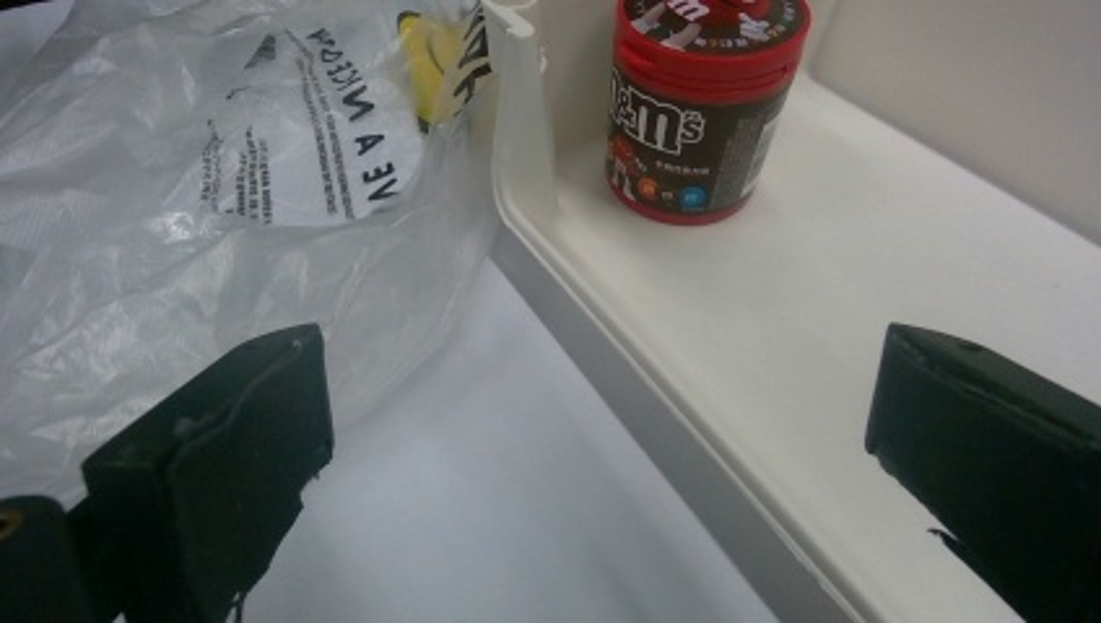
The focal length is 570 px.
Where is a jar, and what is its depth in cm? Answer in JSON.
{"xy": [694, 110], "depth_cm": 18.6}
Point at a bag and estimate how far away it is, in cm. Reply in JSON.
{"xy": [196, 195], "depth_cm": 23.9}
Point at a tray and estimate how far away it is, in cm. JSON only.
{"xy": [808, 323], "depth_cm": 20.2}
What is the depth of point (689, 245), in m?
0.224
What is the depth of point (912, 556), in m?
0.158
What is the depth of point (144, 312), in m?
0.169
